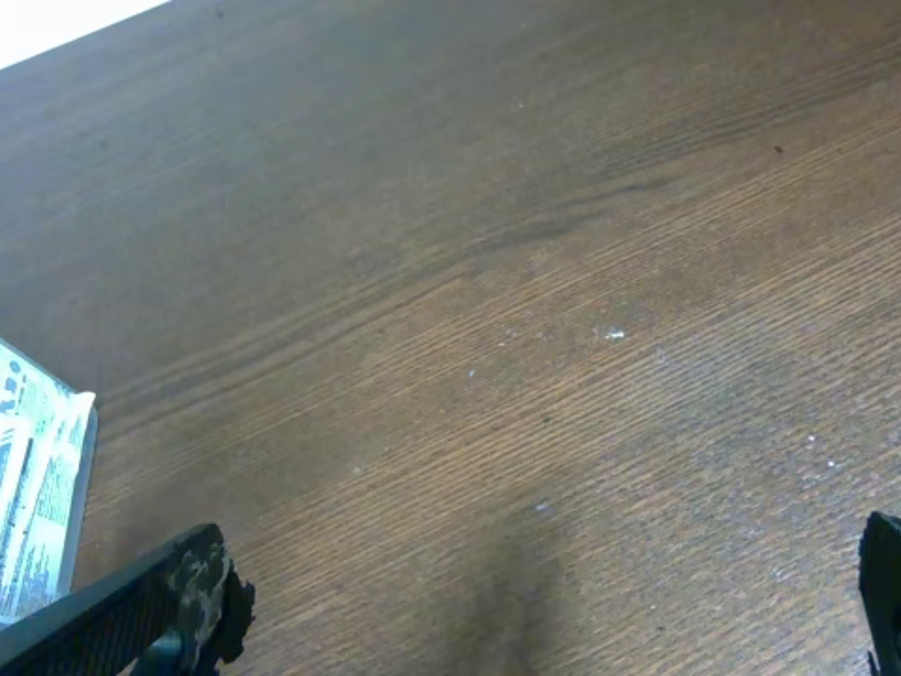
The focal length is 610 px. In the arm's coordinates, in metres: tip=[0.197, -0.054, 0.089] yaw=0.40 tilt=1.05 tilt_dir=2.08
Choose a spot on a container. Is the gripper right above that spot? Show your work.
Container: pixel (10, 421)
Where the gripper would land: (583, 652)
Gap right in the picture ~ -0.186 m
Gap up in the picture ~ 0.067 m
Picture right, in the arm's axes = (cos(yaw), sin(yaw)) = (cos(0.40), sin(0.40)) = (0.921, 0.389)
Picture up, in the arm's axes = (-sin(yaw), cos(yaw)) = (-0.389, 0.921)
Move = gap right * picture right + gap up * picture up = -0.186 * (0.921, 0.389) + 0.067 * (-0.389, 0.921) = (-0.197, -0.011) m
New position = tip + move = (0.197, -0.054) + (-0.197, -0.011) = (0.000, -0.065) m
Length of the move = sqrt((-0.197)**2 + (-0.011)**2) = 0.197 m
Lined up (within 0.02 m)? 0.197 >= 0.02, so no
